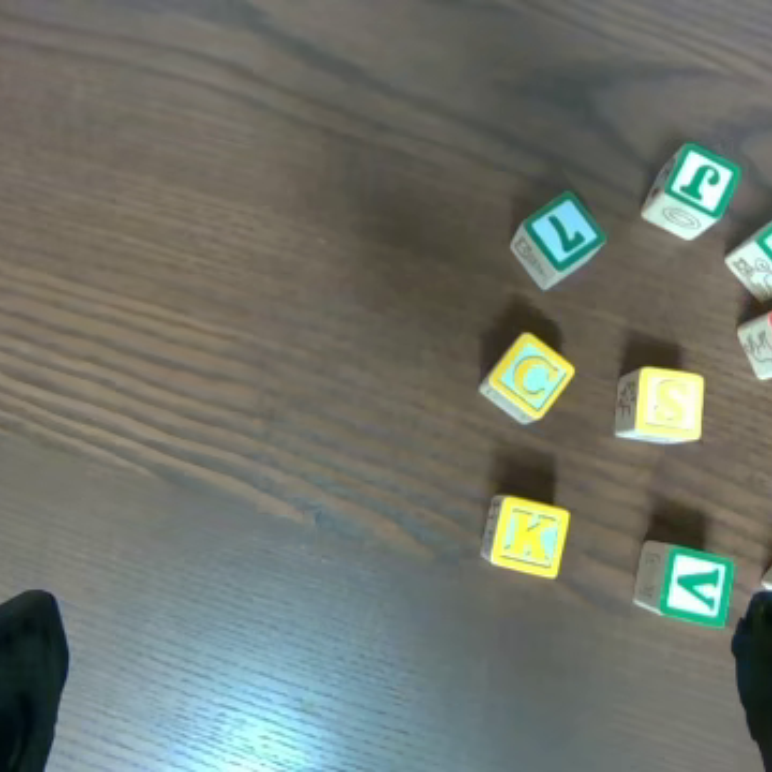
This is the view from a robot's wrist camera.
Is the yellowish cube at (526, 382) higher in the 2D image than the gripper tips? Yes.
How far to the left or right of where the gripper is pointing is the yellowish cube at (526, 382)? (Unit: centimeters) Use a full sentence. The lateral shift required before the jaws line up with the yellowish cube at (526, 382) is 5.9 cm to the right.
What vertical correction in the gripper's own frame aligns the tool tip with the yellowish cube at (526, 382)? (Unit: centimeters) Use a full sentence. The TCP, moving up or down in the tool frame to center on the yellowish cube at (526, 382), needs to go 6.4 cm down.
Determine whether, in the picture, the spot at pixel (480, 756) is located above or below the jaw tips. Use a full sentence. The spot at pixel (480, 756) appears below the jaw tips in the picture.
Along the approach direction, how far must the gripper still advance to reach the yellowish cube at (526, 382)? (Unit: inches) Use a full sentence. The approach-axis offset between the TCP and the yellowish cube at (526, 382) is 8.4 in.
